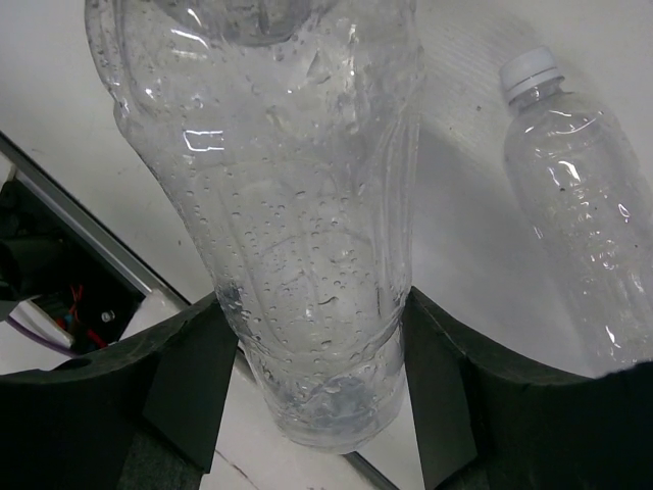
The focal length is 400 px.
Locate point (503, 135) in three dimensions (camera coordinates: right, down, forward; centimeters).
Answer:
(11.6, -7.4, 27.6)

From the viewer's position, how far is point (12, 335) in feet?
1.491

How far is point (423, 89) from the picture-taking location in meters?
0.287

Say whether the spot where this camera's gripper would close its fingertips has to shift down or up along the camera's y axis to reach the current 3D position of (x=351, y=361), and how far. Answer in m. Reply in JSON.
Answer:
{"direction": "down", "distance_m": 0.019}

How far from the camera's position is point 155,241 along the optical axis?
0.379 metres

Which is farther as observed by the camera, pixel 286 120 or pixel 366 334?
pixel 366 334

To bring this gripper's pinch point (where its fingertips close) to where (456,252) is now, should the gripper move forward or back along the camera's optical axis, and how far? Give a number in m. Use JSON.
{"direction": "forward", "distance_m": 0.147}

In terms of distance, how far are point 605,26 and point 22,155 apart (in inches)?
20.92

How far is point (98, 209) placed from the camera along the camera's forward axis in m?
0.395

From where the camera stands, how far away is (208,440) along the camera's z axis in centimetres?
11.2

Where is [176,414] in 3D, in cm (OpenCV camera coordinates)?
(-3.6, 3.9, 9.0)

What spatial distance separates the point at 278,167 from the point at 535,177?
0.233 m

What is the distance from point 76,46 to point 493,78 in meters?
0.379

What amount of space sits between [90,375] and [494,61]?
0.960 feet

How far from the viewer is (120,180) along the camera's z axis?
38.2cm

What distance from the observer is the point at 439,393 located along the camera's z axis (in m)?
0.088

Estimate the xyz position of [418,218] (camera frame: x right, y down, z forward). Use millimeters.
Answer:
(62, -17, 301)

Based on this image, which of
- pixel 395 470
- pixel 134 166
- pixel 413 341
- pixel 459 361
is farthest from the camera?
pixel 134 166

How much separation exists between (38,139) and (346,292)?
0.443 metres

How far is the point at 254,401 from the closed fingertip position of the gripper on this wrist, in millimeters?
256

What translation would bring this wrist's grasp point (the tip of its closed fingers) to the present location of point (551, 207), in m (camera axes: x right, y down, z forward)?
(0.152, -0.042, 0.121)

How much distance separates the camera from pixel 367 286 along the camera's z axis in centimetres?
11.7

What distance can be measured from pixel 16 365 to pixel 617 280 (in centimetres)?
60.5

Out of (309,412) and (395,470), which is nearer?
(309,412)

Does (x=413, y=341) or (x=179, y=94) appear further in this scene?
(x=413, y=341)

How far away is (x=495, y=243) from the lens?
286 mm

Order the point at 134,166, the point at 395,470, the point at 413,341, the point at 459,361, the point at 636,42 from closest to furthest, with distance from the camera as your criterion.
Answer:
the point at 459,361
the point at 413,341
the point at 636,42
the point at 395,470
the point at 134,166
